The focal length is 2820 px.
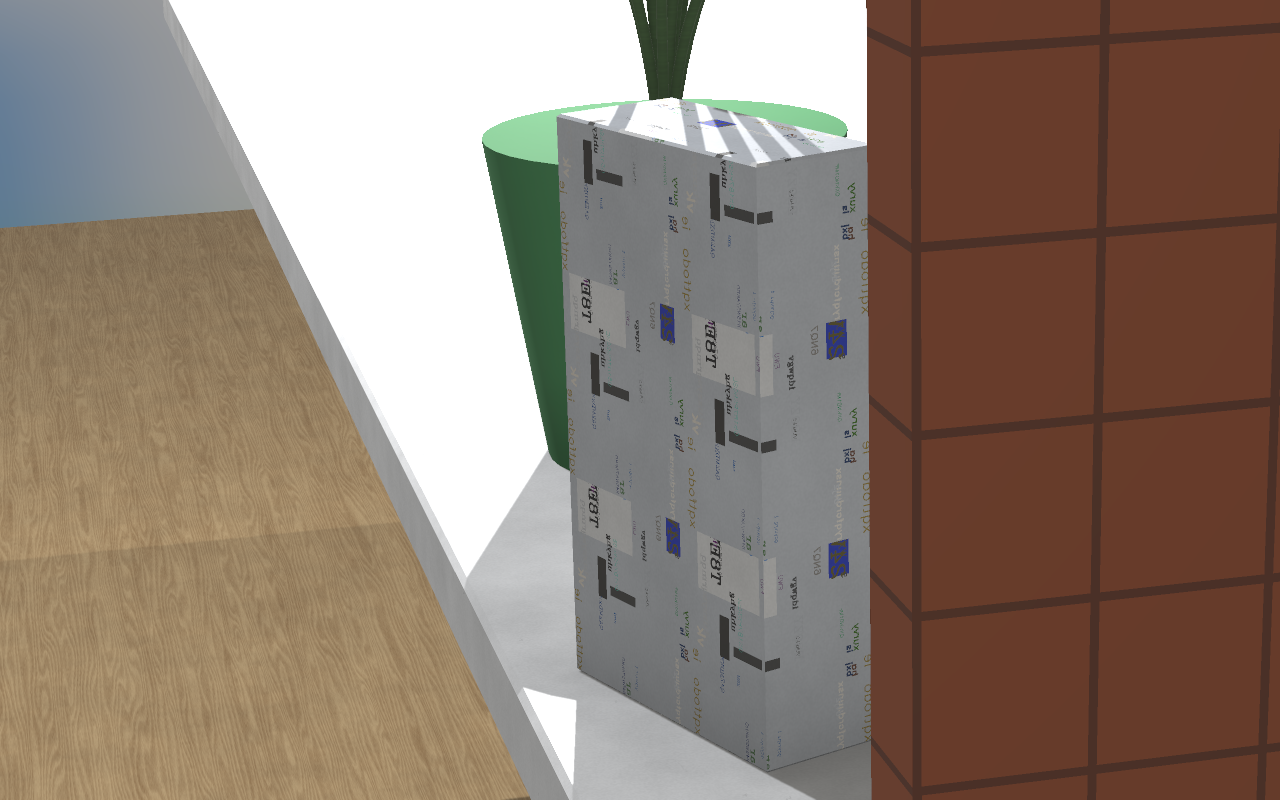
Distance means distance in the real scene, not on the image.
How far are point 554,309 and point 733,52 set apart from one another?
3.143 feet

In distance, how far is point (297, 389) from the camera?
13.840 ft

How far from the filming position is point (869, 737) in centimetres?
78.2

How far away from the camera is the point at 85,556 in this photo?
351.1cm

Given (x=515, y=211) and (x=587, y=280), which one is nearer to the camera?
(x=587, y=280)

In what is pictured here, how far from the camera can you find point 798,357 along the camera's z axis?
73.9cm

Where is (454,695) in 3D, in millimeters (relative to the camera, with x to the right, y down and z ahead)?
(-200, 318, 3035)

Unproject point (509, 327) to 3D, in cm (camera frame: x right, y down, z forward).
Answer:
(-5.7, -3.2, 123.2)

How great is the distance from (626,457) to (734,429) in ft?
0.187

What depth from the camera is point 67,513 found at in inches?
144.81

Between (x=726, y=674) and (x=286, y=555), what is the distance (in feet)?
9.061

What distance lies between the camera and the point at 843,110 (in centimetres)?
171.0

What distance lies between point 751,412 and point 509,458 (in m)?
0.318

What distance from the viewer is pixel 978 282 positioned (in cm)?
39.1

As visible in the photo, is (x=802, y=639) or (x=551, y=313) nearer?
(x=802, y=639)

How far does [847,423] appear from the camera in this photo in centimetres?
75.3

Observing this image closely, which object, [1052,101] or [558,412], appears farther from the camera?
[558,412]
